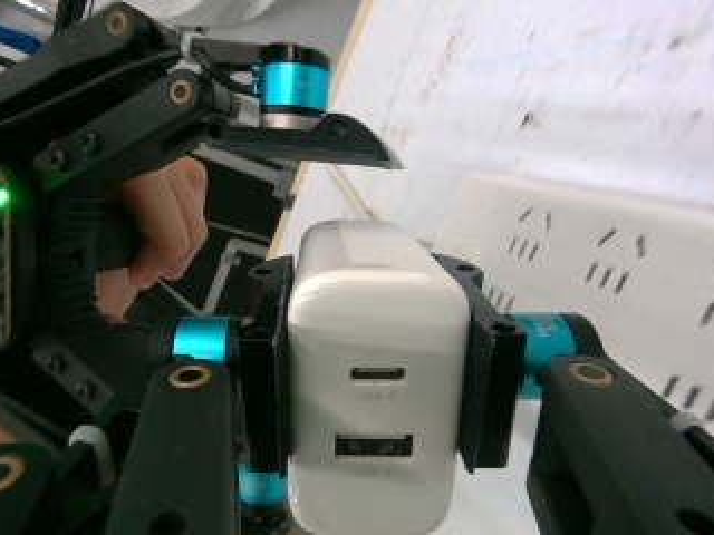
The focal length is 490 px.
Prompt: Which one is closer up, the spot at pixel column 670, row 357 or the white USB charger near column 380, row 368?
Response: white USB charger near column 380, row 368

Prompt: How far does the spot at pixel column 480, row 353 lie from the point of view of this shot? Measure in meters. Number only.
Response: 0.081

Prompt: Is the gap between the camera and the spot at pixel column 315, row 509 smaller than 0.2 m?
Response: yes

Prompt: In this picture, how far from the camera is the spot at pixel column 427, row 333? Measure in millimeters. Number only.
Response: 81

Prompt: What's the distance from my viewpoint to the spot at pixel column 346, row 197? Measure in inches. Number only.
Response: 17.4

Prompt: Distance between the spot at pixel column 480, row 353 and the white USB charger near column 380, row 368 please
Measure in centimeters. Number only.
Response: 1.6

